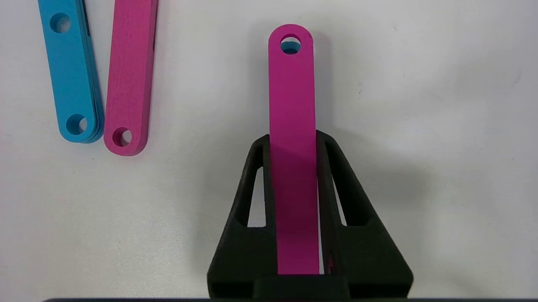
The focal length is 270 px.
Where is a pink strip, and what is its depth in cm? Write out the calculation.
Position in the image: (292, 100)
Opposite edges: (270, 150), (316, 148)
Apparent span = sqrt((316 - 270)^2 + (150 - 148)^2) = 46 px
Actual span ≈ 1.9 cm
Distance = focal length * actual span / apparent span = 270 * 1.9 / 46 = 11.2 cm
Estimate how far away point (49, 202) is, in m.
0.132
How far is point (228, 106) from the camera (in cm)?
13.2
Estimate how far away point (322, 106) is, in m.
0.131
